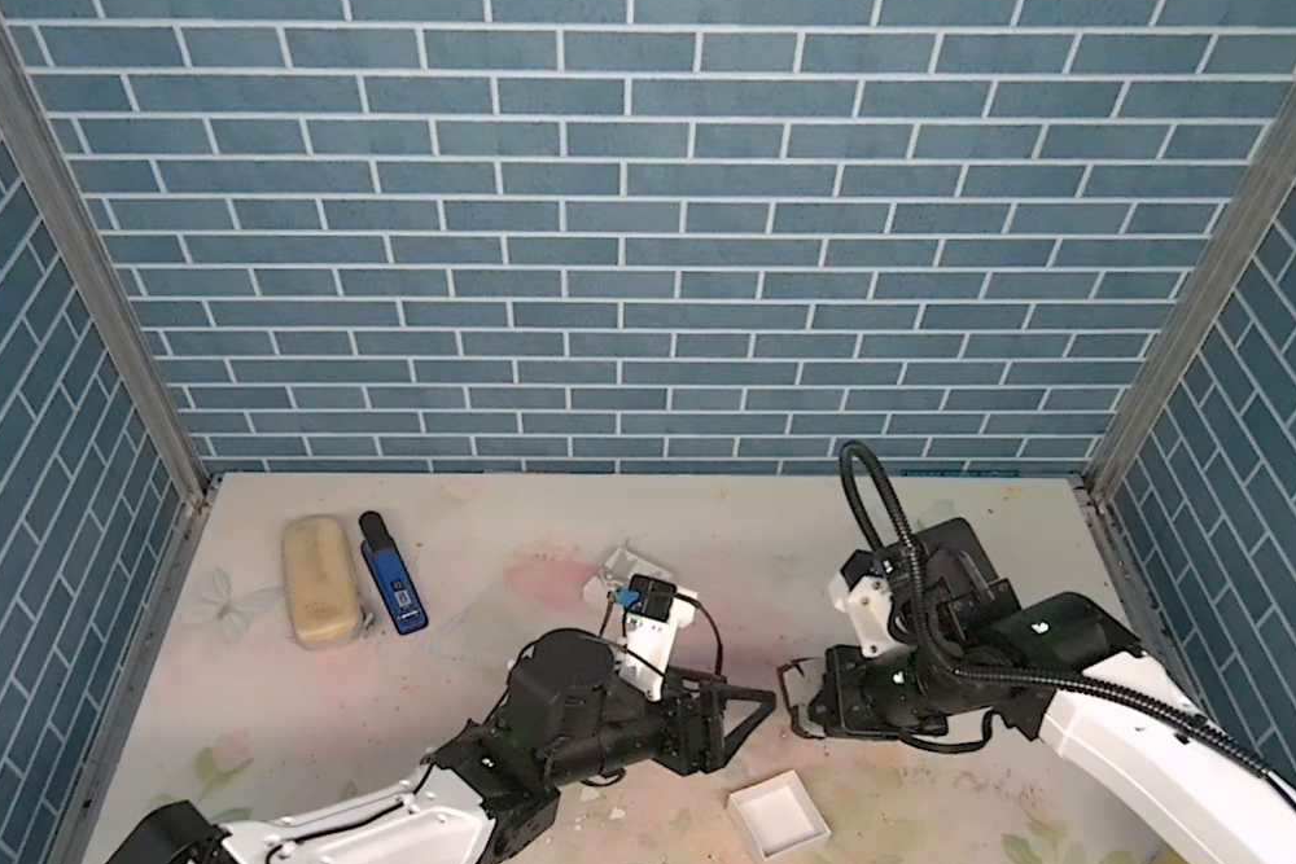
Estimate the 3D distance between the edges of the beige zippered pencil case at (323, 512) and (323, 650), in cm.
17.9
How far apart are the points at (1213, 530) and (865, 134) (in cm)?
58.2
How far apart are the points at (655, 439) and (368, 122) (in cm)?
50.1
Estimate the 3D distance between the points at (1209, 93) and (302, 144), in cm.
86.7
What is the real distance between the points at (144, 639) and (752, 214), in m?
0.848
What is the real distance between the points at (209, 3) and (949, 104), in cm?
67.9
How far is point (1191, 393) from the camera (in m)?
1.105
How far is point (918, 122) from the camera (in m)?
0.917
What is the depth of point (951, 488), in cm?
125.9
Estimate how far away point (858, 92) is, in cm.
89.5
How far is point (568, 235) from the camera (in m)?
1.003
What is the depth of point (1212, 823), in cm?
47.8
